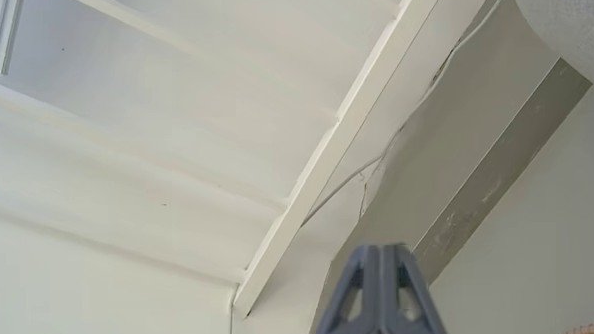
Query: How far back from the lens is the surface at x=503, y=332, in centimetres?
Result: 61.5
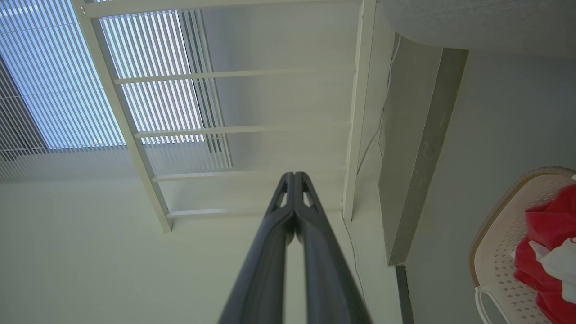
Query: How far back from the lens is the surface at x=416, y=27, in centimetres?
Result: 28.6
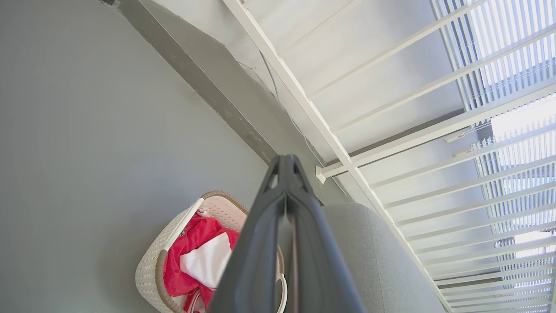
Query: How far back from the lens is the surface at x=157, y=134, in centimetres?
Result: 53.9
